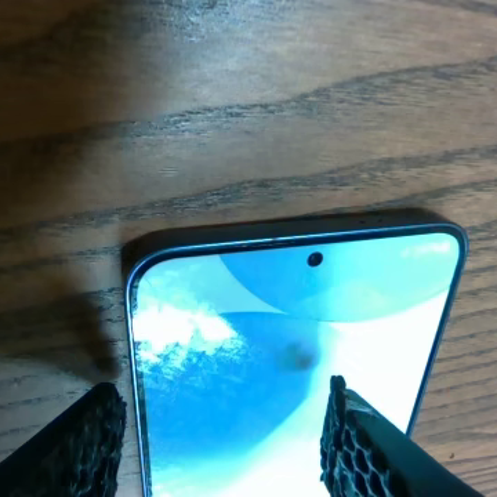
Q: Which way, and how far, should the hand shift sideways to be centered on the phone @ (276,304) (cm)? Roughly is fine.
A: 1 centimetre right.
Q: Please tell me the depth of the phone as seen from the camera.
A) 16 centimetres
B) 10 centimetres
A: B
